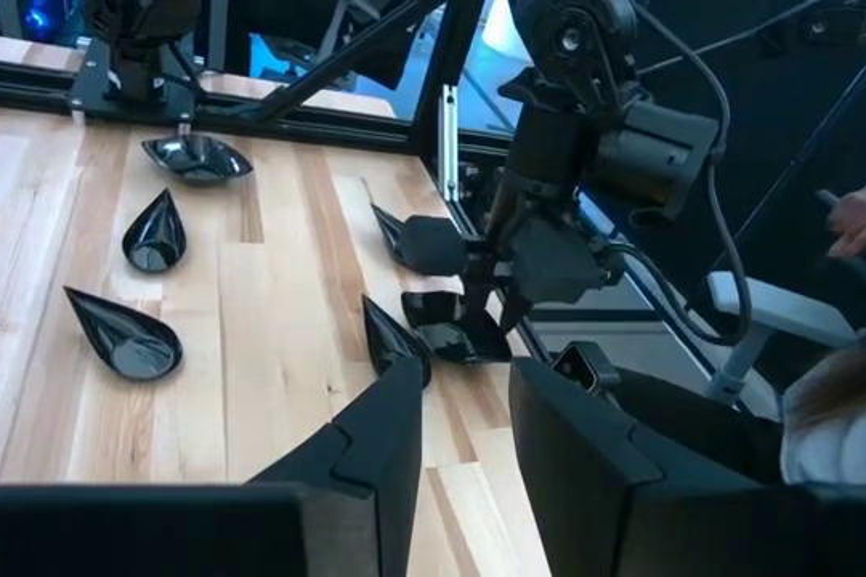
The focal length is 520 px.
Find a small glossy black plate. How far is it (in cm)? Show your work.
Location: (135, 343)
Edges: (77, 316), (177, 366)
Apparent size = √((177 − 77)² + (366 − 316)²) = 112 px
Actual size ≈ 7.6 cm
Distance from the camera = focal length × actual size ÷ apparent size = 520 × 7.6 ÷ 112 = 35.3 cm
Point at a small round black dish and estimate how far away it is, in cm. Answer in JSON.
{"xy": [196, 157], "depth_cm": 54.1}
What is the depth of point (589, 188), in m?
0.371
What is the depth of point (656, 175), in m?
0.336
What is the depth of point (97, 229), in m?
0.455
